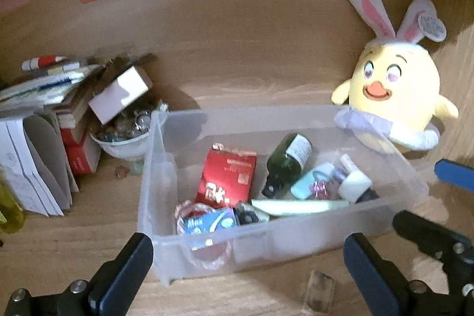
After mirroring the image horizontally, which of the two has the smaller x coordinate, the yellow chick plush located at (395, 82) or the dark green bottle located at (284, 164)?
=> The yellow chick plush
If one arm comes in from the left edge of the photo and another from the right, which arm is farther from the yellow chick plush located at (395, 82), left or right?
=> Left
